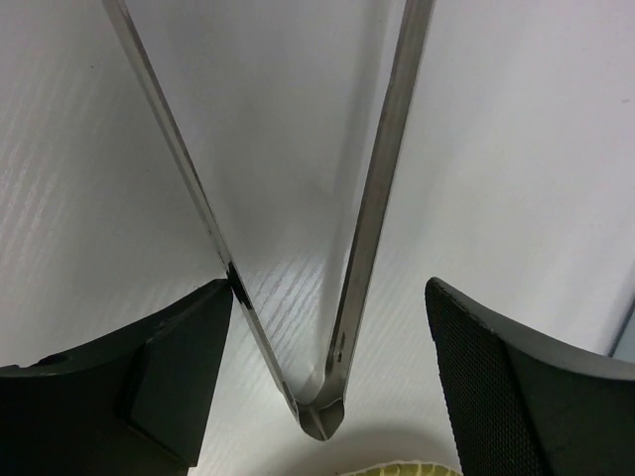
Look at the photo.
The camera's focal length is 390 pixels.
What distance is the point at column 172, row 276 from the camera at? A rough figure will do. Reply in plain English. From where the picture was taken, the point at column 172, row 276 is about 15 cm away.
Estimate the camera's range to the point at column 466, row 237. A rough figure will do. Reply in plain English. The point at column 466, row 237 has a depth from the camera of 20 cm.
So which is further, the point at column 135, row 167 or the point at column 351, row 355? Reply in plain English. Of the point at column 135, row 167 and the point at column 351, row 355, the one farther from the camera is the point at column 351, row 355.
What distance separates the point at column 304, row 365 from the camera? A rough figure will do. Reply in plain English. The distance from the camera to the point at column 304, row 365 is 19 cm.
